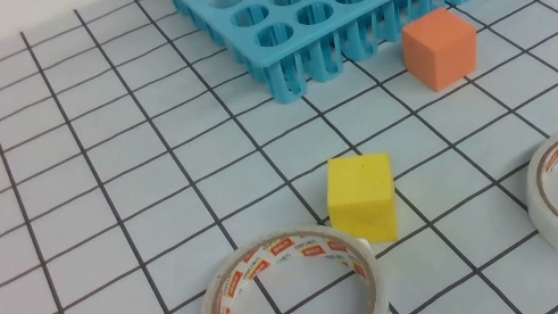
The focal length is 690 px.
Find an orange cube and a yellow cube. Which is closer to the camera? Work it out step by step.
Orange cube: pixel (439, 48), depth ≈ 44.2 cm
Yellow cube: pixel (361, 193), depth ≈ 35.8 cm
Compare the depths: 35.8 < 44.2
Answer: yellow cube
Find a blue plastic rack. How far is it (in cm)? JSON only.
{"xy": [213, 22], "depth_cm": 47.5}
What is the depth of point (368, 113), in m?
0.46
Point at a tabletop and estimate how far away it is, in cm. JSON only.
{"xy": [122, 189], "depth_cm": 43.7}
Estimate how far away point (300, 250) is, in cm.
37.5
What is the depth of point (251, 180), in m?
0.43
